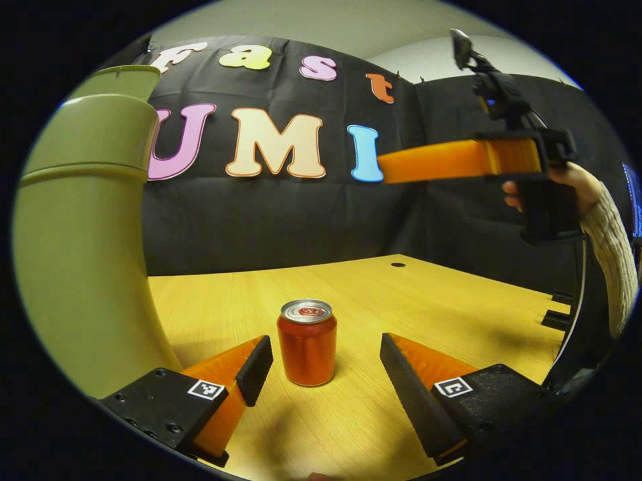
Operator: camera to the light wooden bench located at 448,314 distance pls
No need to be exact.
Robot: Around 34 centimeters.
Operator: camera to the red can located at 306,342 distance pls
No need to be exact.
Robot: Around 15 centimeters.
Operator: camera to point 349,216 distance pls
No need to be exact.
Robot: Around 79 centimeters.
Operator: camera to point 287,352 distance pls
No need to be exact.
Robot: Around 16 centimeters.
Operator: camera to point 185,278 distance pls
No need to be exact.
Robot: Around 54 centimeters.
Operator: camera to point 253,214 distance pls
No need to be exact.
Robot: Around 64 centimeters.
